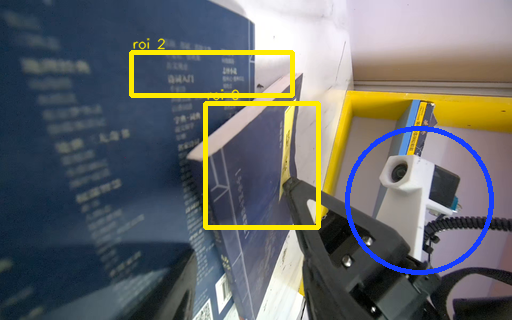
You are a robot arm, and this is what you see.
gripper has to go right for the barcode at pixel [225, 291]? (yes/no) no
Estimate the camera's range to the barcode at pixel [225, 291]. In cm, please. 13.1 cm
